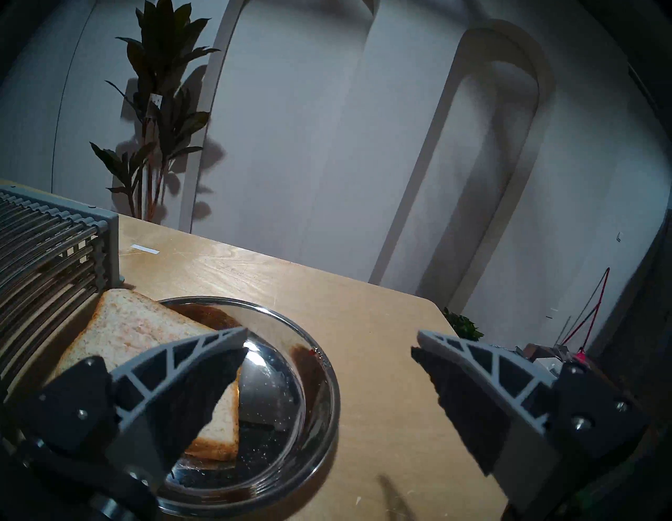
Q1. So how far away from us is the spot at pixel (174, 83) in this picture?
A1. about 1220 mm

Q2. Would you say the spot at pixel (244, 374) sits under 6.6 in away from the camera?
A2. no

